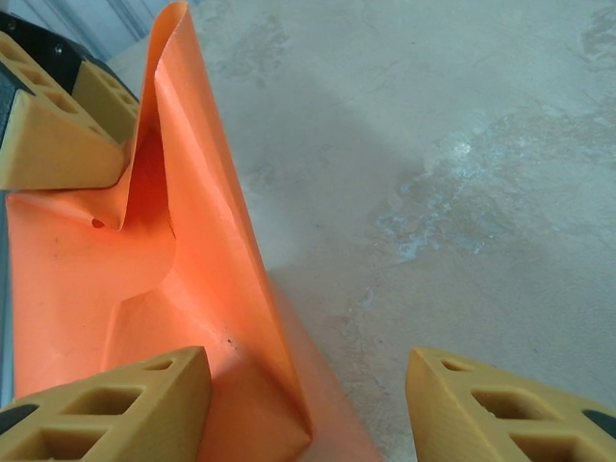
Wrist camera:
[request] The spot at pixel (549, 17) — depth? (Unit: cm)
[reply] 33 cm.
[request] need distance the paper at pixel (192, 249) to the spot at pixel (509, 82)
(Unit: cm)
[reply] 31 cm.
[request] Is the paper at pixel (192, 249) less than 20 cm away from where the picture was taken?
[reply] Yes.
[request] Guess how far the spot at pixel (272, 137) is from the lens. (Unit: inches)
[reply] 14 in.
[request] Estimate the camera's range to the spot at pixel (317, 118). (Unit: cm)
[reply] 36 cm.
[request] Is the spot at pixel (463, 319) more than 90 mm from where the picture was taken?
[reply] Yes.
